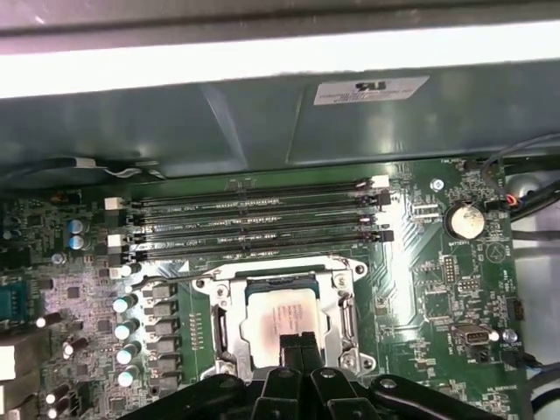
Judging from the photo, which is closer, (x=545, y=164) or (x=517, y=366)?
(x=517, y=366)

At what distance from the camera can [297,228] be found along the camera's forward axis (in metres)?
0.205

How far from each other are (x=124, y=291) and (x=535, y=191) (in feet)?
0.871

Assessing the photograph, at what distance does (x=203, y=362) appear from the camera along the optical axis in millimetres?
202

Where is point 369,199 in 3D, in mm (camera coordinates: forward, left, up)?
(198, -52, 8)

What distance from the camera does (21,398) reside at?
7.25 inches

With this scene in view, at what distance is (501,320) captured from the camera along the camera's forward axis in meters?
0.208

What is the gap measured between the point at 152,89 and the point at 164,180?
0.496 feet

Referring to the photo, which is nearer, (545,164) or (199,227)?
(199,227)

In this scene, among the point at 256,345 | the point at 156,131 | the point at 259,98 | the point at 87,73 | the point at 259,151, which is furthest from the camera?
the point at 256,345

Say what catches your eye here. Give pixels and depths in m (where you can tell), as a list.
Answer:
- cpu [273,316]: 0.196 m
- cover [280,282]: 0.200 m
- round coin battery [463,221]: 0.204 m
- thin wire lever [182,278]

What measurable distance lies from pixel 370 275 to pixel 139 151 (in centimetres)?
14.3

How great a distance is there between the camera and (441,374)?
20.5 cm

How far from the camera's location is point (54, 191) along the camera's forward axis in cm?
20.2

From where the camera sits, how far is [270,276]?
20.2 centimetres

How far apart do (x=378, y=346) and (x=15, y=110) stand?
0.667 ft

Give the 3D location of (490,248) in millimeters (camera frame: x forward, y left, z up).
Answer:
(210, -129, -21)

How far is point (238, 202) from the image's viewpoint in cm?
20.5
